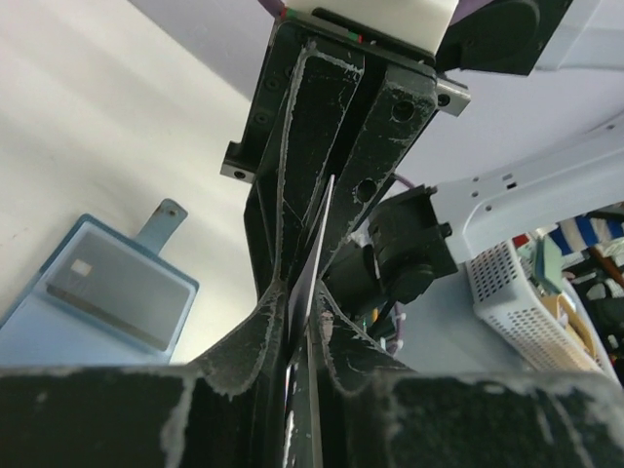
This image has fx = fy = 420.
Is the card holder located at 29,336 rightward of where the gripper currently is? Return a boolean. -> False
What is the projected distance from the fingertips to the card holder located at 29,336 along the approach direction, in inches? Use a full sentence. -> The forward offset of the card holder located at 29,336 from the gripper's fingertips along the gripper's pointing direction is 1.0 inches.
